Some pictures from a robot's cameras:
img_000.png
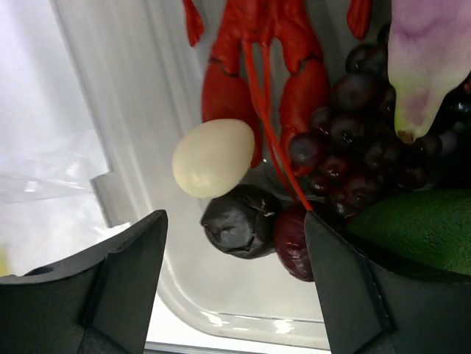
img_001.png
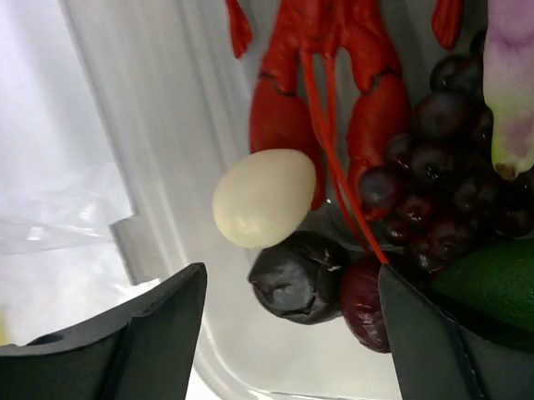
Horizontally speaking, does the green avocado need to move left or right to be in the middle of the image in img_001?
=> Left.
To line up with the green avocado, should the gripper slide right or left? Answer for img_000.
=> Right.
